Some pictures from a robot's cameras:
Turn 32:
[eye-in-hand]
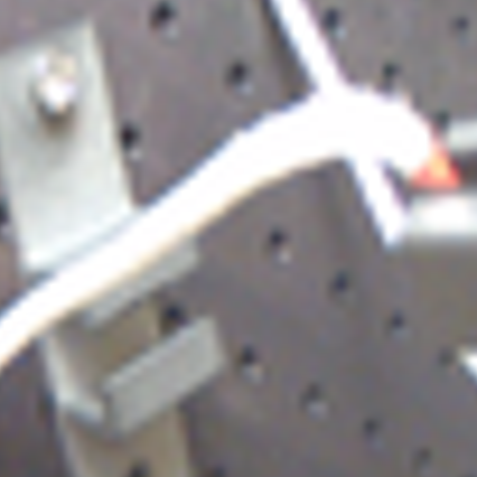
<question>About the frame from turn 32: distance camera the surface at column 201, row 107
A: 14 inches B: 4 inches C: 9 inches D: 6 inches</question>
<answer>C</answer>
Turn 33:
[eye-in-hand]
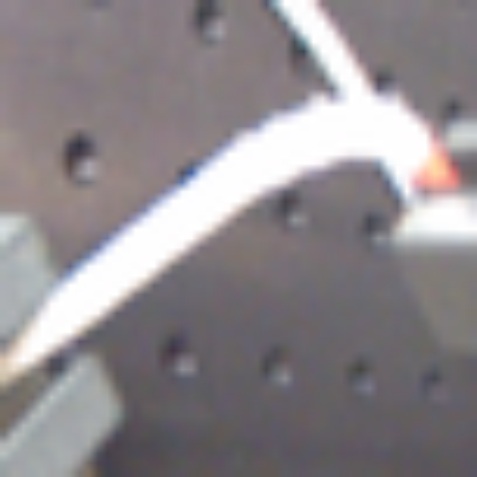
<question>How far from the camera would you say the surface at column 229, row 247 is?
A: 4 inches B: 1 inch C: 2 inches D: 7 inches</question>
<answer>D</answer>
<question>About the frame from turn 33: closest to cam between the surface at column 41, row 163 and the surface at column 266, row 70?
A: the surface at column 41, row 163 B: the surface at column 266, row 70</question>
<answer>A</answer>
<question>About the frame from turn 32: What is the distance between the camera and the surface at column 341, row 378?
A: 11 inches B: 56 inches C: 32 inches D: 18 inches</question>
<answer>A</answer>
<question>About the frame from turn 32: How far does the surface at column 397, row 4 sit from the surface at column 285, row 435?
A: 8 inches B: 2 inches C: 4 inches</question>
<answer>C</answer>
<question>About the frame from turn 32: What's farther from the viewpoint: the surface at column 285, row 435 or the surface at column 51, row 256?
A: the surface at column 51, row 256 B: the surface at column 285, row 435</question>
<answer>B</answer>
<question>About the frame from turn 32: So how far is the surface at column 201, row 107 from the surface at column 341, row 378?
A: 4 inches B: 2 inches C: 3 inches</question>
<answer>C</answer>
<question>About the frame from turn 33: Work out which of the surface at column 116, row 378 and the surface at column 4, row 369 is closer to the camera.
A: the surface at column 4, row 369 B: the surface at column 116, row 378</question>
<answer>A</answer>
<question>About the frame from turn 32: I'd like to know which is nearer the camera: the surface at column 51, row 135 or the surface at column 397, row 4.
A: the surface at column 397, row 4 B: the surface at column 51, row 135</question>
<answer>B</answer>
